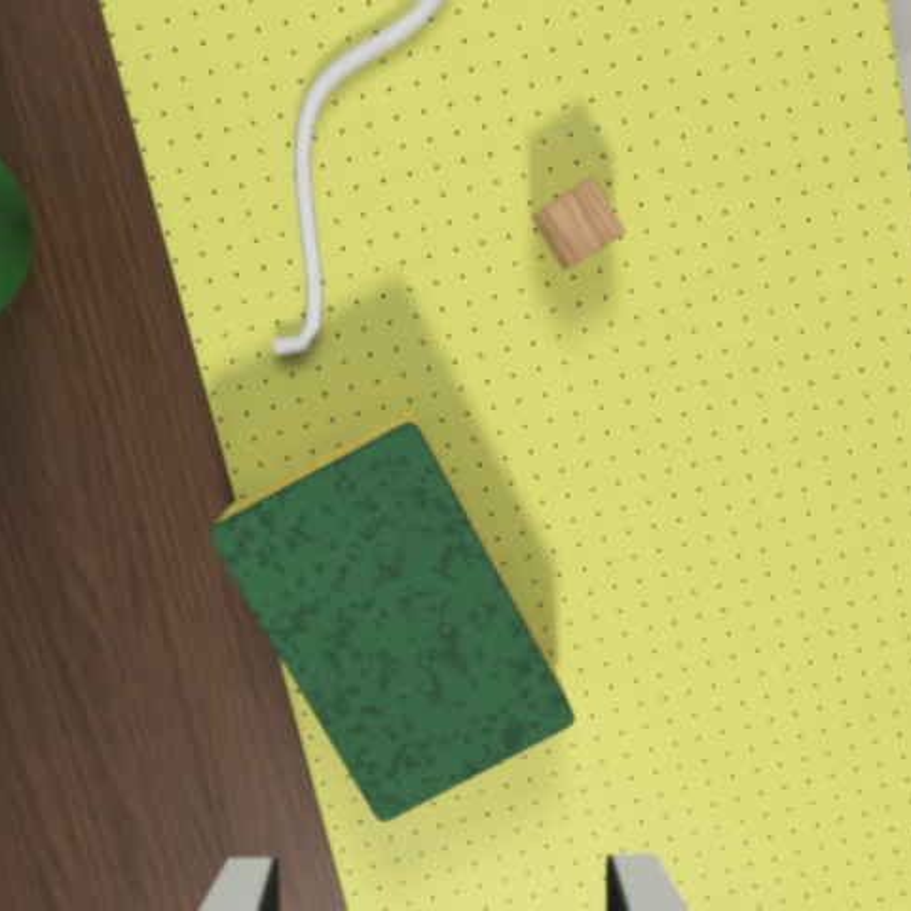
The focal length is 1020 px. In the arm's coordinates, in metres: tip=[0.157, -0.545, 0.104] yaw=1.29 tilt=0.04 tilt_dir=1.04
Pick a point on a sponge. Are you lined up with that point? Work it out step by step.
Sponge: at (393, 617)
Where the gripper would land: (421, 561)
Gap right in the picture ≈ -0.009 m
Gap up in the picture ≈ -0.017 m
Picture right, in the arm's axes = (cos(yaw), sin(yaw)) = (cos(1.29), sin(1.29)) = (0.277, 0.961)
Picture up, in the arm's axes = (-sin(yaw), cos(yaw)) = (-0.961, 0.277)
Move = gap right × picture right + gap up × picture up = -0.009 × (0.277, 0.961) + (-0.017) × (-0.961, 0.277) = (0.014, -0.013) m
Target = tip + move = (0.157, -0.545) + (0.014, -0.013) = (0.171, -0.558) m
Distance to move = √(0.014² + (-0.013)²) = 0.019 m
Lined up (within 0.02 m)? 0.019 < 0.02, so yes
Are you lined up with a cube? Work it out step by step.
Cube: at (577, 224)
Where the gripper would land: (421, 561)
Gap right in the picture ≈ 0.046 m
Gap up in the picture ≈ 0.096 m
Picture right, in the arm's axes = (cos(yaw), sin(yaw)) = (cos(1.29), sin(1.29)) = (0.277, 0.961)
Picture up, in the arm's axes = (-sin(yaw), cos(yaw)) = (-0.961, 0.277)
Move = gap right × picture right + gap up × picture up = 0.046 × (0.277, 0.961) + 0.096 × (-0.961, 0.277) = (-0.080, 0.071) m
Target = tip + move = (0.157, -0.545) + (-0.080, 0.071) = (0.077, -0.474) m
Distance to move = √((-0.080)² + 0.071²) = 0.107 m
Lined up (within 0.02 m)? 0.107 ≥ 0.02, so no
